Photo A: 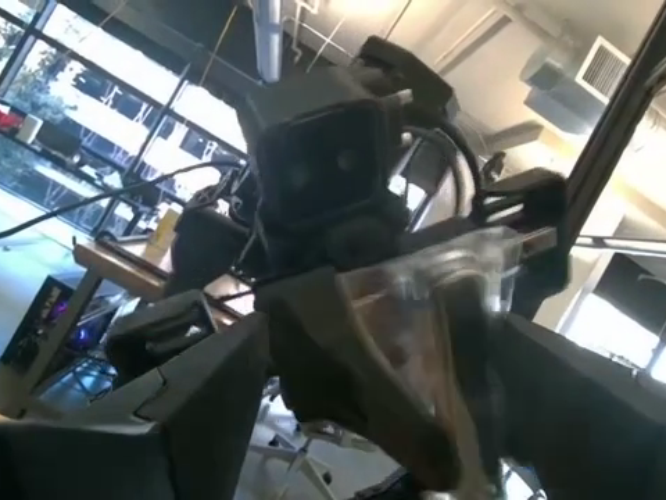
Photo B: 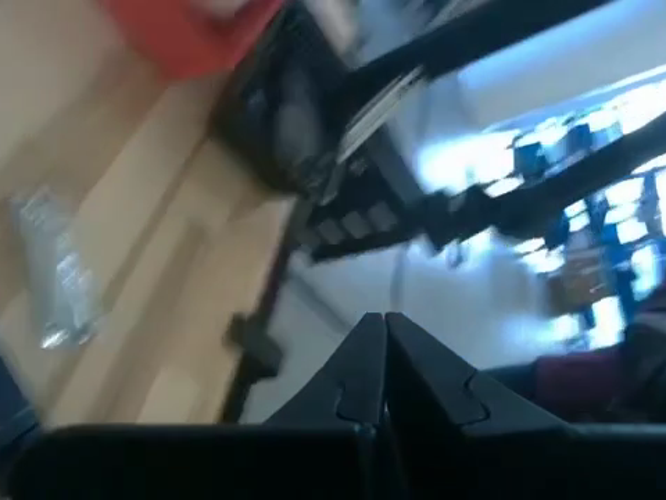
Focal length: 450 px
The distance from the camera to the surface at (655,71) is 353.8 centimetres.
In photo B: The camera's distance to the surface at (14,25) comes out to 24.8 centimetres.
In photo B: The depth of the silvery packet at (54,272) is 23.7 centimetres.
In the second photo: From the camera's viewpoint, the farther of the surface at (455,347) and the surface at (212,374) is the surface at (455,347).
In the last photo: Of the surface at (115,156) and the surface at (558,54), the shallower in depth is the surface at (115,156).
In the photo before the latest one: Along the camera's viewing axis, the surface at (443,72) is 376.9 centimetres out.
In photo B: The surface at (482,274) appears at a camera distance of 352.7 centimetres.
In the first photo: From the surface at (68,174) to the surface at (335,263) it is 427.7 centimetres.
